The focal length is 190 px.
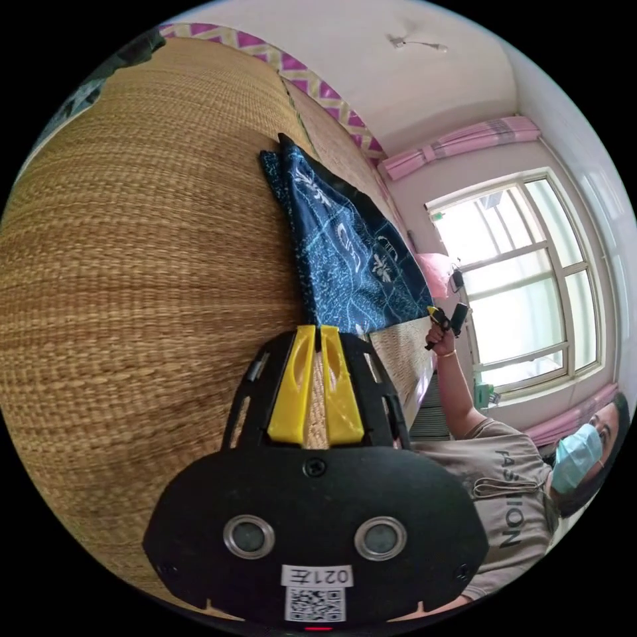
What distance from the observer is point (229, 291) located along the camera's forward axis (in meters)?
0.126

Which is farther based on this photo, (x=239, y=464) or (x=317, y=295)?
(x=317, y=295)

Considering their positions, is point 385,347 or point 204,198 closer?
point 204,198

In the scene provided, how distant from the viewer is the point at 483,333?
142.7 centimetres

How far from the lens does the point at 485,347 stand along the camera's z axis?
55.94 inches

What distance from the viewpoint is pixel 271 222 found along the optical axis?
0.174 m

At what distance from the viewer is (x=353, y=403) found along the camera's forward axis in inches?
2.84

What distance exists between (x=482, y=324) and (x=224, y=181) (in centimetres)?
211.2

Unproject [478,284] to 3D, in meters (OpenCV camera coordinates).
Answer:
(1.510, -0.369, 1.403)

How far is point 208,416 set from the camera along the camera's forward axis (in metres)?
0.093

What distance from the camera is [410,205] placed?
60.77 inches

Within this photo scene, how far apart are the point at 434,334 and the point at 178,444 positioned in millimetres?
566

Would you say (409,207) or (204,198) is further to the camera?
(409,207)

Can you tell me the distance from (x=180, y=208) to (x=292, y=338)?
0.436 feet

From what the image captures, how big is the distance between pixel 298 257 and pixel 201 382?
137mm

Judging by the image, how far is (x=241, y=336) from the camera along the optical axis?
12.7cm

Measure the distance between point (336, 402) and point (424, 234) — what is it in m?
1.979

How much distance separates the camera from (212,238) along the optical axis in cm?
12.1

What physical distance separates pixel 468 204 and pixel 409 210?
0.661 meters

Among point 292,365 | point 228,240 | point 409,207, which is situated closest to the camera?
point 292,365

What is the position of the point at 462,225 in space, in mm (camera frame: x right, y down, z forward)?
(1394, -973, 1397)

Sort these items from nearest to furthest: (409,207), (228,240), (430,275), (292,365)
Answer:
1. (292,365)
2. (228,240)
3. (430,275)
4. (409,207)

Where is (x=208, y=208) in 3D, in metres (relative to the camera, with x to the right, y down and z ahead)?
(-0.096, -0.095, 0.119)
